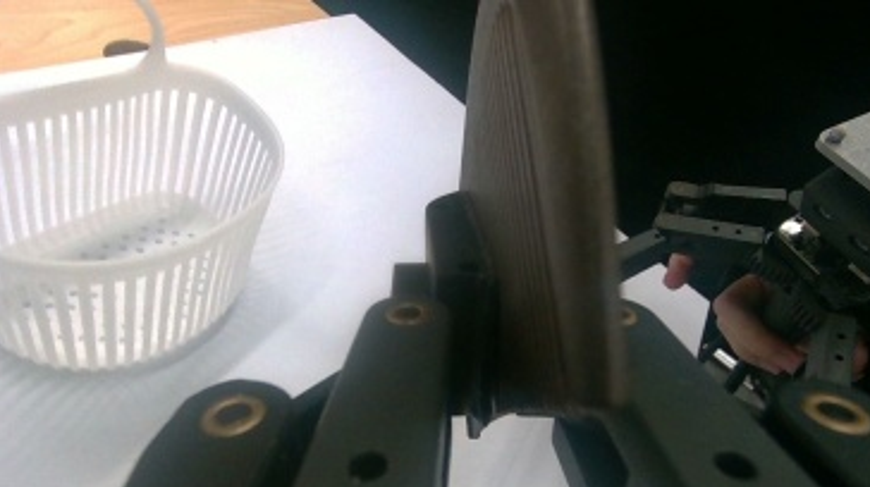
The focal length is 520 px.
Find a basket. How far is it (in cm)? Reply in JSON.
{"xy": [111, 173], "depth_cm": 26.1}
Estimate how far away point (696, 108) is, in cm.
64.5
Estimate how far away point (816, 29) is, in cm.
57.2
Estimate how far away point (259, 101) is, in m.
0.413
